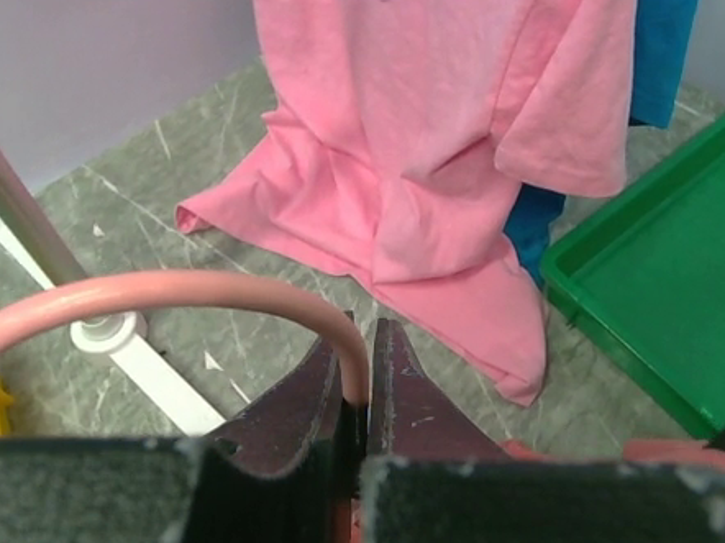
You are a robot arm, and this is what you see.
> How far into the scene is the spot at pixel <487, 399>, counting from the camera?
0.537 m or so.
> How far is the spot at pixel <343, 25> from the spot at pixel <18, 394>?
Estimated: 0.428 m.
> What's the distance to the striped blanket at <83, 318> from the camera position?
I can't tell, because I don't see any striped blanket.
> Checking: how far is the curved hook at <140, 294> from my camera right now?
About 0.089 m from the camera.
